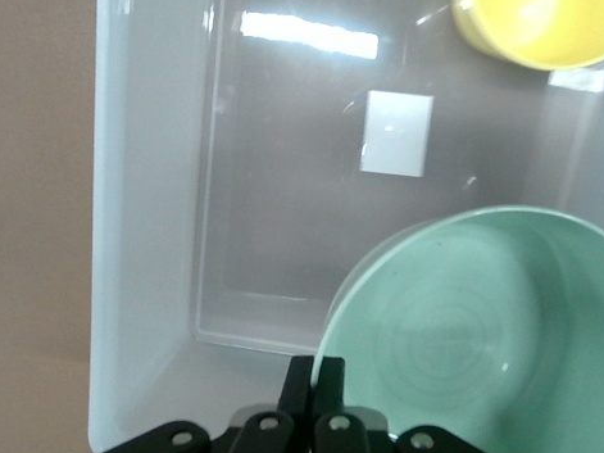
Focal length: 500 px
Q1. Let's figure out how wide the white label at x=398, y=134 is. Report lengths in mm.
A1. 36 millimeters

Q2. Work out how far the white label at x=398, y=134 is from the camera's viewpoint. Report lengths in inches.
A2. 11.1 inches

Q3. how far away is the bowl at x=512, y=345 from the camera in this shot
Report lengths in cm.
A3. 19.6 centimeters

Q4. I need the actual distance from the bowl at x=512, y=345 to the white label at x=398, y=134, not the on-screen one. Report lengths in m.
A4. 0.136 meters

